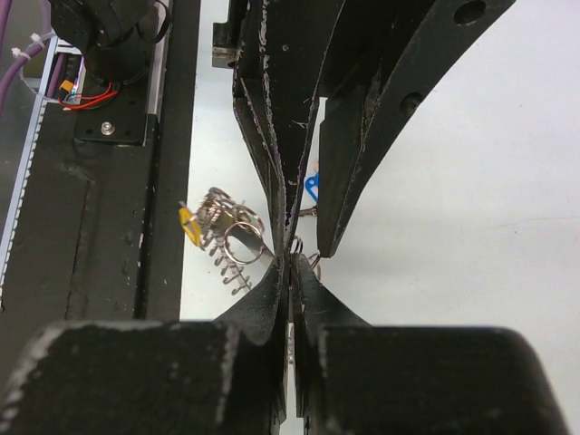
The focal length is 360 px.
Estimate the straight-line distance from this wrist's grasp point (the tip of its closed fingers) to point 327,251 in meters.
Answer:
0.024

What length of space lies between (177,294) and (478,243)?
0.353 meters

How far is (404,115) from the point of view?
12.1cm

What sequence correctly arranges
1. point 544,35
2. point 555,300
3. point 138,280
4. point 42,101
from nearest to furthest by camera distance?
point 138,280
point 42,101
point 555,300
point 544,35

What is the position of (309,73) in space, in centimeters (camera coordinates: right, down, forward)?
(0.5, -4.3, 10.5)

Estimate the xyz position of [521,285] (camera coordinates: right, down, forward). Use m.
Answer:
(0.273, 0.080, 0.422)

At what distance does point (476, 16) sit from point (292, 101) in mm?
55

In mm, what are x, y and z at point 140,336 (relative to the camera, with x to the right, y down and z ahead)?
(-15, 11, 34)

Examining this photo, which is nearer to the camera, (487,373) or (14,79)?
(487,373)

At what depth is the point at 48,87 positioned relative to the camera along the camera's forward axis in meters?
0.401

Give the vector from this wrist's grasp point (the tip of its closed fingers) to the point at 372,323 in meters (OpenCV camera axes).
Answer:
(0.085, 0.094, 0.228)

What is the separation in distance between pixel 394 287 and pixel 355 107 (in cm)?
30.3

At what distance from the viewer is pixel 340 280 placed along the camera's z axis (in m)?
0.387

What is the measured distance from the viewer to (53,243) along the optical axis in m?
0.346

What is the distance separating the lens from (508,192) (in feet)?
1.512

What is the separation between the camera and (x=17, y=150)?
37.1 cm

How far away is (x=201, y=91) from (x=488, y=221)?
0.393m

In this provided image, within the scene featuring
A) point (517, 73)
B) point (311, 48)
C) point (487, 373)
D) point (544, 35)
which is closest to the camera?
point (487, 373)

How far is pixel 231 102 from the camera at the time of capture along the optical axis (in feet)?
1.439

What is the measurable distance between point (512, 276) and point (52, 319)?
0.499 meters

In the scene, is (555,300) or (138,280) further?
(555,300)

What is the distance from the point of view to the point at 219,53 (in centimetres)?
15.9

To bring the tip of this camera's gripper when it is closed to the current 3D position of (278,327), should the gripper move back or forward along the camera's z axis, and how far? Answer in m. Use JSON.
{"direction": "back", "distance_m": 0.075}

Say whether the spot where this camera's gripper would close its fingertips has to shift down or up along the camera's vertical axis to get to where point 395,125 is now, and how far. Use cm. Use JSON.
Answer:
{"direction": "up", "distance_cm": 5.0}

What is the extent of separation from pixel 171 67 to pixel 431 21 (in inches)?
16.57

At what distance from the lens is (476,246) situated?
42.8 cm

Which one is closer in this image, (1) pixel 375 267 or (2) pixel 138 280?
(2) pixel 138 280
